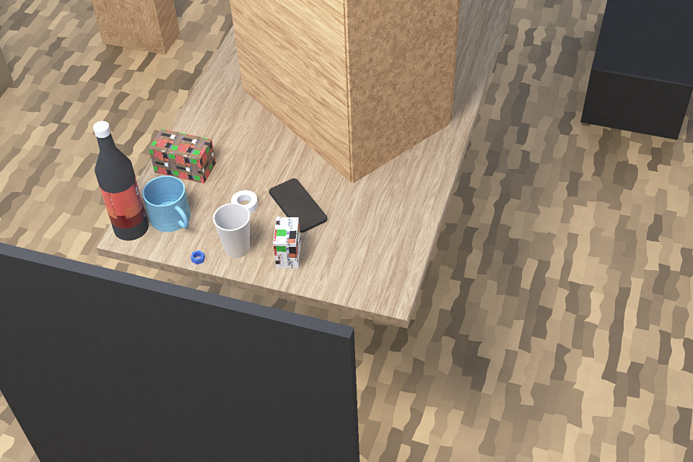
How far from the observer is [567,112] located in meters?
3.307

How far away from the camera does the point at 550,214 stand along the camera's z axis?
9.895 ft

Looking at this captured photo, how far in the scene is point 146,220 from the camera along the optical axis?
213.1 centimetres

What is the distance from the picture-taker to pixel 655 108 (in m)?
3.136

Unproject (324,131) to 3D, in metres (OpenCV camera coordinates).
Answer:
(-0.049, -0.222, 2.193)

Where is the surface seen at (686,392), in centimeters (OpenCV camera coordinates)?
(89.5, 42.4, 259.5)

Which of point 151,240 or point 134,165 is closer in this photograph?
point 151,240

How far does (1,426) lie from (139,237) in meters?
0.819

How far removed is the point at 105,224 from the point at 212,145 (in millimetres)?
946

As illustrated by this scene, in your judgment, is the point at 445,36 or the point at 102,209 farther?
the point at 102,209

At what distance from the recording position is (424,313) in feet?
9.142

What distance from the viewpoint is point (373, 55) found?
199.2 cm

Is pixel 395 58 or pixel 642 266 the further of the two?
pixel 642 266

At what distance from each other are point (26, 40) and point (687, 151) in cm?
237.5

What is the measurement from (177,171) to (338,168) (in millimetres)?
362

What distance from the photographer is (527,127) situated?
326.8cm

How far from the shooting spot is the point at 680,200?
303.6 centimetres
